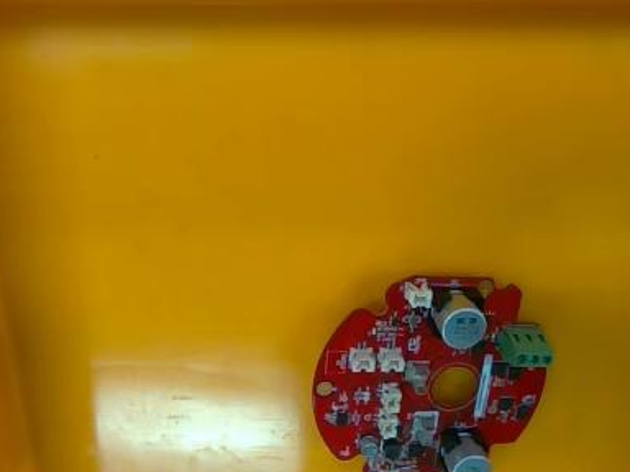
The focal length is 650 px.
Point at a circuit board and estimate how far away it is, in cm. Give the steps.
Pixel: (437, 381)
Edges: (365, 467), (497, 289)
Size in the image = sqrt((497 - 365)**2 + (467 - 289)**2) = 222 px
Actual size ~ 8.6 cm
Depth = focal length * actual size / size in the image = 650 * 8.6 / 222 = 25.2 cm
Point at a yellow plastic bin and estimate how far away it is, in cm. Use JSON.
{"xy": [220, 68], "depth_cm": 21.3}
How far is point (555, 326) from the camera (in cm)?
24.7
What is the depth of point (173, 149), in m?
0.221
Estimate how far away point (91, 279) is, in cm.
23.7
